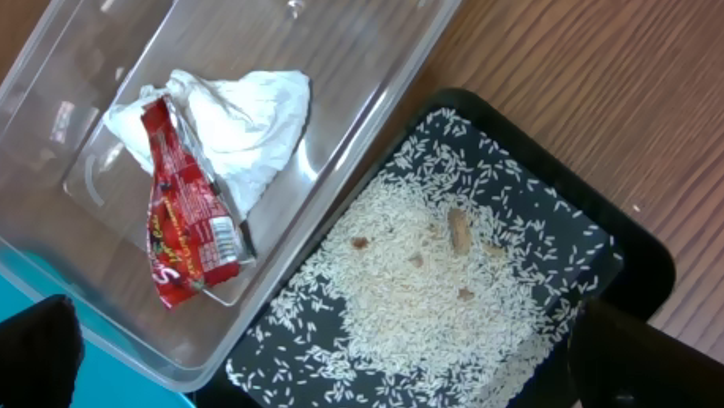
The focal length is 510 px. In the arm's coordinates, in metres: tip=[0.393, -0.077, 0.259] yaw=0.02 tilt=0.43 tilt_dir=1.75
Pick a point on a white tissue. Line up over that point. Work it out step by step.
White tissue: at (244, 113)
Spot straight below the gripper: (352, 186)
Error right in the image: about -0.073 m
Error up in the image: about 0.050 m
Image right, in the arm's axes = (cos(yaw), sin(yaw)) = (cos(0.02), sin(0.02)) = (1.000, 0.020)
Image up, in the arm's axes = (-sin(yaw), cos(yaw)) = (-0.020, 1.000)
Move = error right * image right + error up * image up = -0.073 * (1.000, 0.020) + 0.050 * (-0.020, 1.000) = (-0.074, 0.049) m
Target = tip + move = (0.393, -0.077) + (-0.074, 0.049) = (0.319, -0.028) m
Distance to move = sqrt((-0.074)^2 + 0.049^2) = 0.089 m
Lined up before the move (within 0.02 m)? 0.089 >= 0.02, so no
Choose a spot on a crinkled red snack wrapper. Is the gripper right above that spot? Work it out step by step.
Crinkled red snack wrapper: at (195, 241)
Spot straight below the gripper: (352, 186)
Error right in the image: about -0.104 m
Error up in the image: about -0.036 m
Image right, in the arm's axes = (cos(yaw), sin(yaw)) = (cos(0.02), sin(0.02)) = (1.000, 0.020)
Image up, in the arm's axes = (-sin(yaw), cos(yaw)) = (-0.020, 1.000)
Move = error right * image right + error up * image up = -0.104 * (1.000, 0.020) + (-0.036) * (-0.020, 1.000) = (-0.103, -0.038) m
Target = tip + move = (0.393, -0.077) + (-0.103, -0.038) = (0.290, -0.115) m
Distance to move = sqrt((-0.103)^2 + (-0.038)^2) = 0.110 m
Lined up (within 0.02 m)? 0.110 >= 0.02, so no
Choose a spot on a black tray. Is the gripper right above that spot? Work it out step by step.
Black tray: at (637, 290)
Spot straight below the gripper: (352, 186)
Error right in the image: about 0.182 m
Error up in the image: about -0.063 m
Image right, in the arm's axes = (cos(yaw), sin(yaw)) = (cos(0.02), sin(0.02)) = (1.000, 0.020)
Image up, in the arm's axes = (-sin(yaw), cos(yaw)) = (-0.020, 1.000)
Move = error right * image right + error up * image up = 0.182 * (1.000, 0.020) + (-0.063) * (-0.020, 1.000) = (0.183, -0.059) m
Target = tip + move = (0.393, -0.077) + (0.183, -0.059) = (0.576, -0.136) m
Distance to move = sqrt(0.183^2 + (-0.059)^2) = 0.192 m
Lined up (within 0.02 m)? 0.192 >= 0.02, so no
